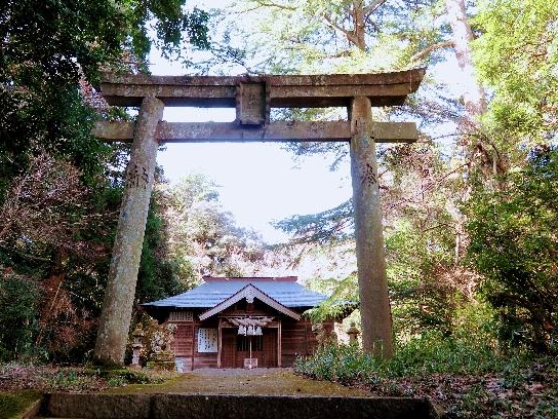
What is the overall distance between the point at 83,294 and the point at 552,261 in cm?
1377

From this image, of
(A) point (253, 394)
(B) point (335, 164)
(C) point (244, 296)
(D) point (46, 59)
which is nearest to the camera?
(A) point (253, 394)

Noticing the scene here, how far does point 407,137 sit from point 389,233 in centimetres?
457

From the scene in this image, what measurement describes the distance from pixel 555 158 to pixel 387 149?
589cm

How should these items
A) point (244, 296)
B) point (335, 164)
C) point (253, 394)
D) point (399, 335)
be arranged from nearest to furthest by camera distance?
point (253, 394)
point (399, 335)
point (335, 164)
point (244, 296)

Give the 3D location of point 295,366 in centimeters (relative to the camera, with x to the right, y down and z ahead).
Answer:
(33, 310, 837)

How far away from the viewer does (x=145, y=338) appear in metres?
18.0

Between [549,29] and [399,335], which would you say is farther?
[399,335]

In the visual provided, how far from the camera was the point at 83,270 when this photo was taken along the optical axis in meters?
13.8

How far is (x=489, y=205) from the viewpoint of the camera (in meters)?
5.72

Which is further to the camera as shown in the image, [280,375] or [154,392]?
[280,375]

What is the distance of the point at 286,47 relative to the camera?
1333 centimetres

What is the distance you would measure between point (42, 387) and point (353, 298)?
751 cm

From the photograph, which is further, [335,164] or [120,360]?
[335,164]

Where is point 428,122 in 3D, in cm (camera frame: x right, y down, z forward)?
(411, -239, 1143)

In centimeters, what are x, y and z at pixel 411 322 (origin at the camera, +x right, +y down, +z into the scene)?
(293, 249, 929)

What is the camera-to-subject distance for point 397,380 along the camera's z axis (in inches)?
169

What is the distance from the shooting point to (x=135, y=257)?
5.59 m

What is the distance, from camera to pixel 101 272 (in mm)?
14351

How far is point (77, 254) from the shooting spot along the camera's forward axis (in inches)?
526

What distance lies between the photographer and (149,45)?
6.67 meters

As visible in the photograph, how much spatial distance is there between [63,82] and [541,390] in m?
6.23

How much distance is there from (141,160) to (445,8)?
1071 centimetres
